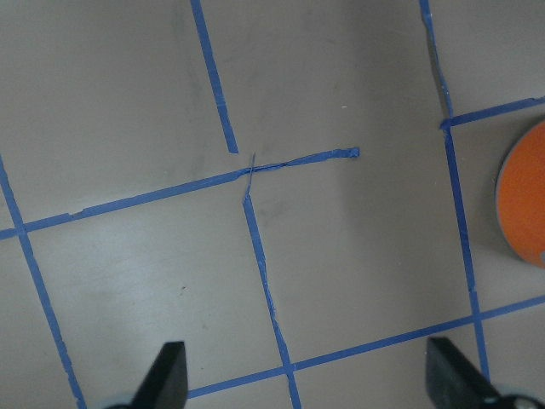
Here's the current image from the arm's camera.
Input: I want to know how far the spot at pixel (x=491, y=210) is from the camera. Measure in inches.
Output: roughly 18.2 in
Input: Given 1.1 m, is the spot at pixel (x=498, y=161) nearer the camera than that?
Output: yes
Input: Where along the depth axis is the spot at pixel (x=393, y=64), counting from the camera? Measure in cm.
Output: roughly 42.9 cm
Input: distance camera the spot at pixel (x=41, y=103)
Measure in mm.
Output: roughly 409 mm
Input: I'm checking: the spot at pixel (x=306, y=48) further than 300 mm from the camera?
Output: yes
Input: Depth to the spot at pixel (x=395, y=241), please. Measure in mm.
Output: roughly 460 mm
